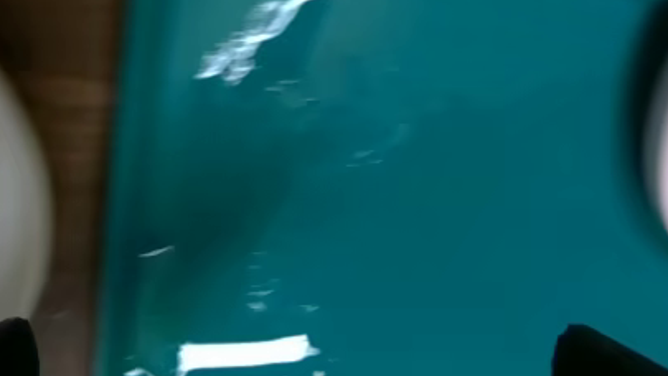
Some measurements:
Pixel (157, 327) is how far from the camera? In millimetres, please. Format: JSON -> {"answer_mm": 224}
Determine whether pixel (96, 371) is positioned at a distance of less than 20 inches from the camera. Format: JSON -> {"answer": true}
